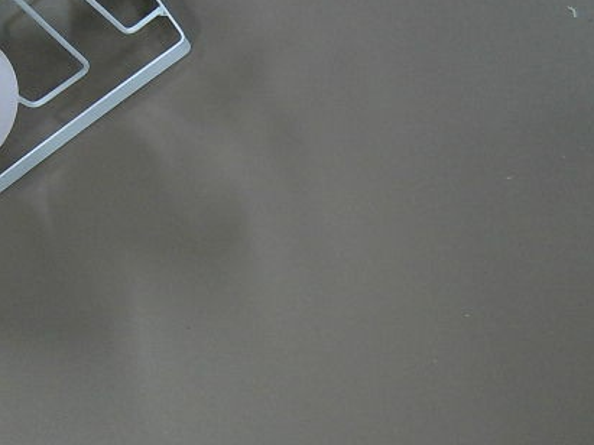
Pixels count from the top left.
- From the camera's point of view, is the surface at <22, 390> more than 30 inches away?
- No
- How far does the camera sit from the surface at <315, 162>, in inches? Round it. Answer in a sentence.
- From the look of it, the surface at <315, 162> is 16 inches from the camera.
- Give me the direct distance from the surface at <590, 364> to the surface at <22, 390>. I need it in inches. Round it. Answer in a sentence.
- The surface at <590, 364> and the surface at <22, 390> sit about 13 inches from each other.
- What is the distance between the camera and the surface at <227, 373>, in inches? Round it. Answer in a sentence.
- From where the picture was taken, the surface at <227, 373> is about 15 inches away.
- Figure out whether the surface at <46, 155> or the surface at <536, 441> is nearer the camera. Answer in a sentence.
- Comparing how far the surface at <536, 441> and the surface at <46, 155> are from the camera, the nearer is the surface at <536, 441>.
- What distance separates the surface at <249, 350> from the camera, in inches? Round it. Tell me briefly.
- The surface at <249, 350> is at a depth of 15 inches.
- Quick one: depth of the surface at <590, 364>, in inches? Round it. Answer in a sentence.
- The z-distance from the camera to the surface at <590, 364> is 14 inches.
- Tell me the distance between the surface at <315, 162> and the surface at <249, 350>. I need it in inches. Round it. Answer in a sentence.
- The Euclidean distance from the surface at <315, 162> to the surface at <249, 350> measures 5 inches.
